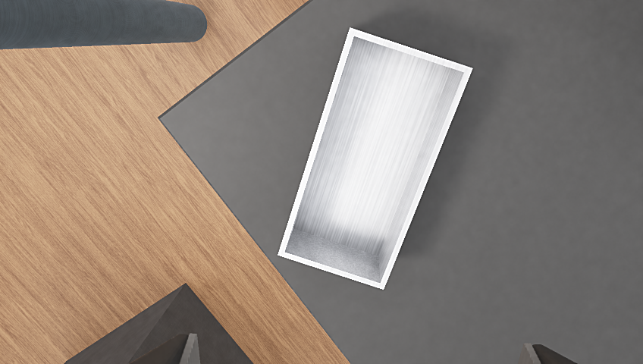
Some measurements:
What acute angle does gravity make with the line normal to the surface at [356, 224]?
0 degrees
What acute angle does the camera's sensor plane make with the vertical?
73 degrees
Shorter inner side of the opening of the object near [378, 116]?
0.066 meters
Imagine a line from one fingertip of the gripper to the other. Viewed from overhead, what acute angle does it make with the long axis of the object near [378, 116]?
74 degrees
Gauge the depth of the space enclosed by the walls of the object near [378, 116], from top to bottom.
0.041 meters
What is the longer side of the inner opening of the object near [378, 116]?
0.141 meters
